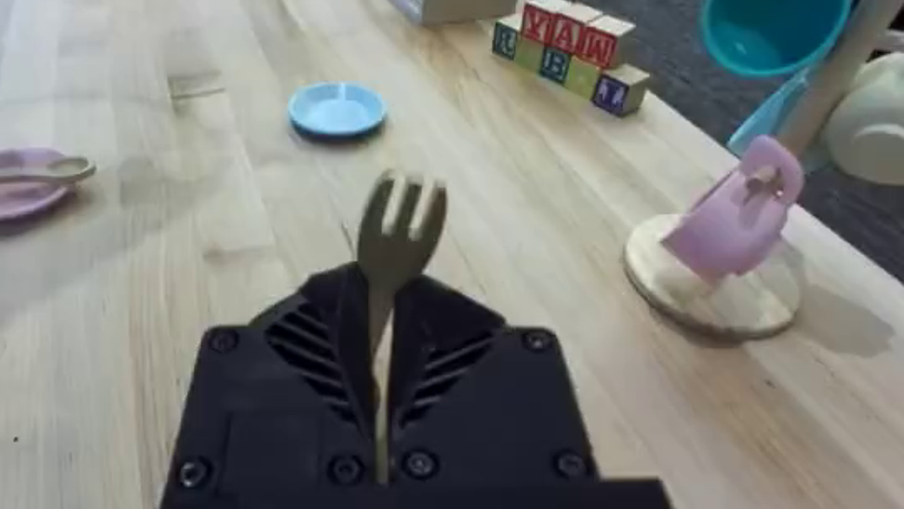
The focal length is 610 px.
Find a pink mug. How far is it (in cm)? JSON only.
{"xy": [724, 238], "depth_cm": 29.5}
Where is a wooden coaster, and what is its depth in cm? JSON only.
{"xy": [742, 308], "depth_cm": 34.3}
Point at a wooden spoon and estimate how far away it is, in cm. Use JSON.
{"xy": [69, 171], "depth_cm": 40.6}
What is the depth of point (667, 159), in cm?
46.3
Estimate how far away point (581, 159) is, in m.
0.46
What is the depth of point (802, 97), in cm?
29.4
